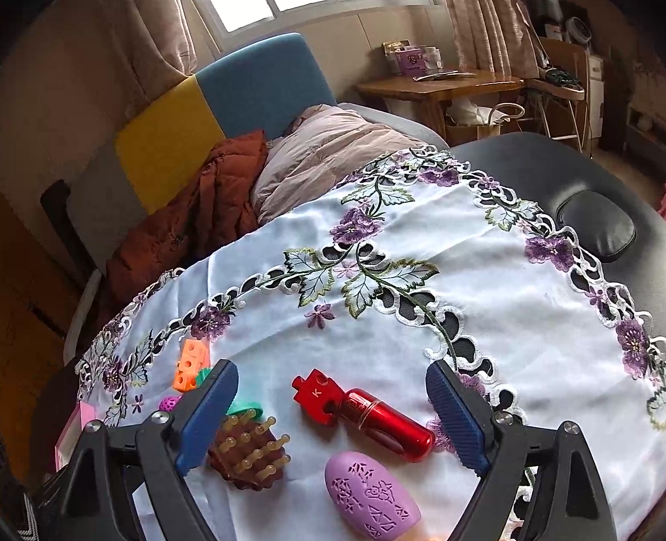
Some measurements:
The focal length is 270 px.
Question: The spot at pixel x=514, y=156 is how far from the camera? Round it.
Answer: 32cm

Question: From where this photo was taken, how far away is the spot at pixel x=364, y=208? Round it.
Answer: 33cm

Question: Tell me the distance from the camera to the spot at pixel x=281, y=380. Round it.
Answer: 21cm

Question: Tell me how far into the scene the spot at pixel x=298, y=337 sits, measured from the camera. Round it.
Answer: 24cm

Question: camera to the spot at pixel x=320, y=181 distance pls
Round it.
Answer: 46cm

